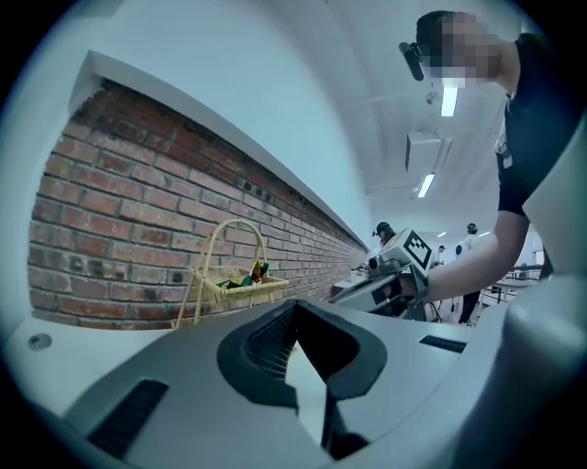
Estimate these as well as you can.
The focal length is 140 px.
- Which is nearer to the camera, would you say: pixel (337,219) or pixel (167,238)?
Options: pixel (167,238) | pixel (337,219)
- pixel (167,238)
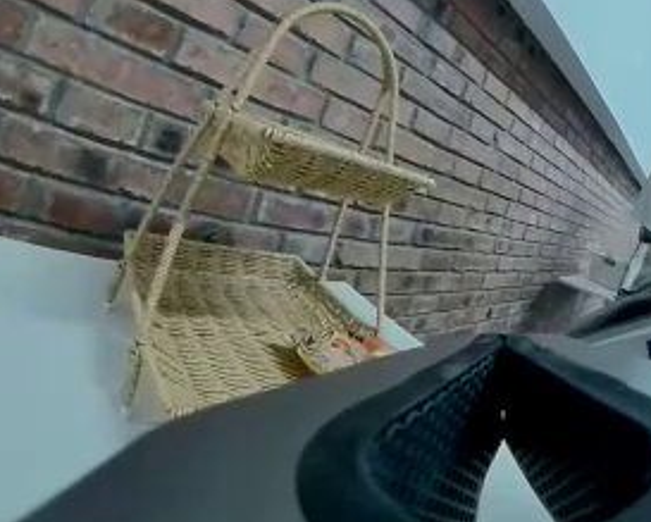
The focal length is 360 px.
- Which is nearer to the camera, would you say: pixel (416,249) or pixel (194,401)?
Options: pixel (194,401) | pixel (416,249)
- pixel (194,401)
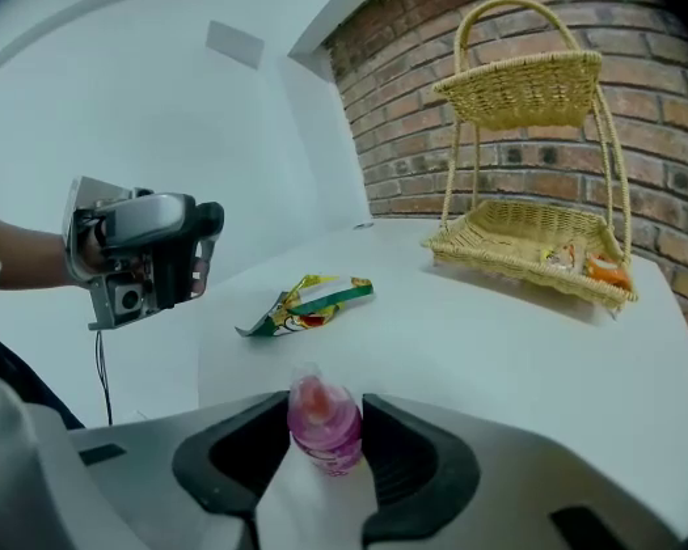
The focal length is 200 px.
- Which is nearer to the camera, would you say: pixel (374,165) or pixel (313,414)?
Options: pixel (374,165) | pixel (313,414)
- pixel (313,414)
